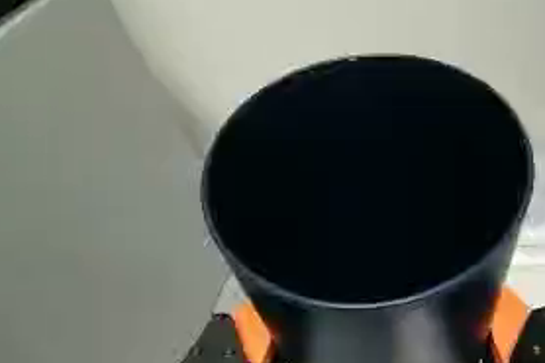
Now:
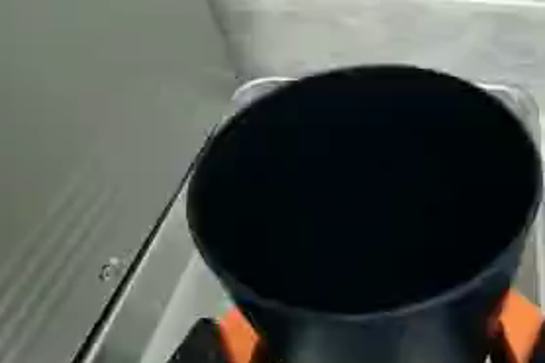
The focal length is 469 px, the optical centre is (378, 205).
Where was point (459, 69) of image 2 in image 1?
hidden
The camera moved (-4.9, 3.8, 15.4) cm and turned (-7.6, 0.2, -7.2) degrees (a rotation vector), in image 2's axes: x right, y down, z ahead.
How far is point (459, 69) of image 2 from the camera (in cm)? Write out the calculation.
In image 1: hidden, so can't triangulate
Estimated depth ≈ 35.4 cm
